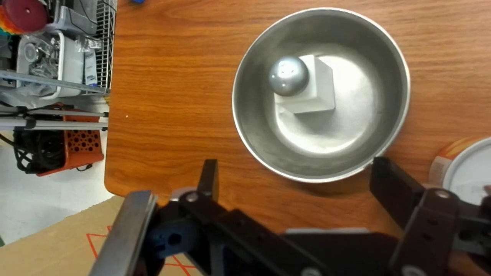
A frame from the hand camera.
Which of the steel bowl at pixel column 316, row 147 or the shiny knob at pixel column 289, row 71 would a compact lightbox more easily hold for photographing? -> The shiny knob.
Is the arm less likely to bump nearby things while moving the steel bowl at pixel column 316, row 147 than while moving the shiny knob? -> No.
